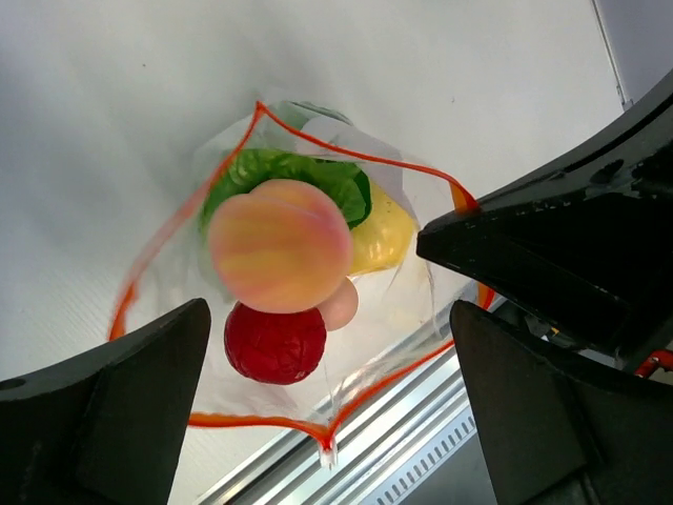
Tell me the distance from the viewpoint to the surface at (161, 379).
Depth: 10.6 cm.

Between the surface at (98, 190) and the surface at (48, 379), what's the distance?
That's roughly 29.9 cm.

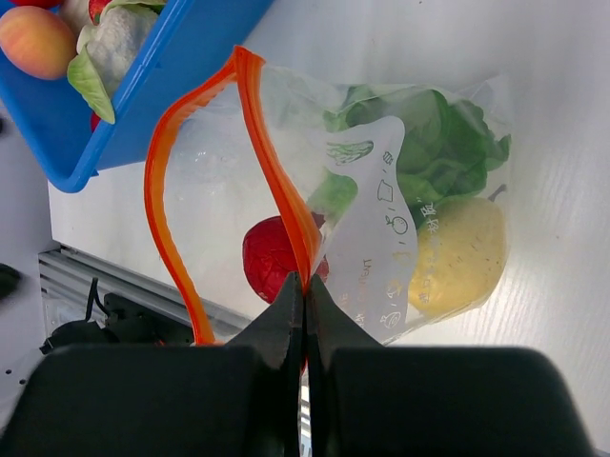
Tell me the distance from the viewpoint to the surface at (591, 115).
Depth: 27.1 cm.

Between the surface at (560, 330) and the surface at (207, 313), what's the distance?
That's roughly 40.4 cm.

